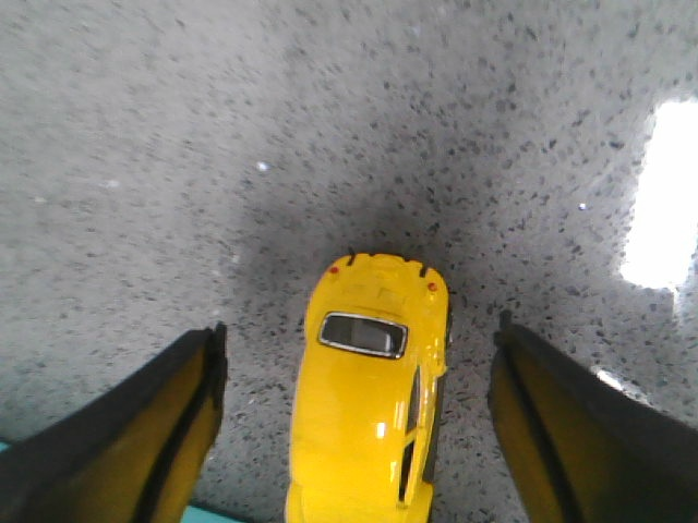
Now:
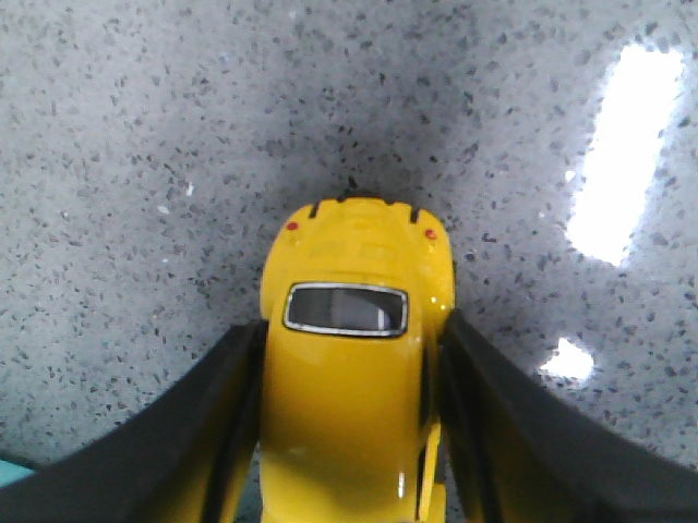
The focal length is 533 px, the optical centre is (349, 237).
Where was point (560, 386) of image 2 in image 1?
hidden
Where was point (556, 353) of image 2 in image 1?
hidden
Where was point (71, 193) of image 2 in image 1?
[152, 261]
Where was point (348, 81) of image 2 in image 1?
[347, 180]
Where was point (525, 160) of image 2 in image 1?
[472, 235]
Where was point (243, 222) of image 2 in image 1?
[274, 281]
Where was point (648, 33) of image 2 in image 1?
[550, 147]
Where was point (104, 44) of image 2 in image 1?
[179, 156]
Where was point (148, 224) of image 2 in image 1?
[206, 284]
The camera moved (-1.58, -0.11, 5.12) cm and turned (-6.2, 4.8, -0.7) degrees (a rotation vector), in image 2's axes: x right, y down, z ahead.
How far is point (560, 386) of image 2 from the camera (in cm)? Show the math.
Match in image 1: hidden, so can't triangulate
Depth ≈ 13.6 cm
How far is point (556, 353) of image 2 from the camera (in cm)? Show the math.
Match in image 1: hidden, so can't triangulate
Depth ≈ 13.4 cm
